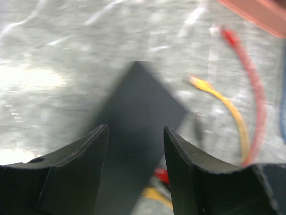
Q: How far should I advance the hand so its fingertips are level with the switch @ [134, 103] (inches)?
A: 1.8
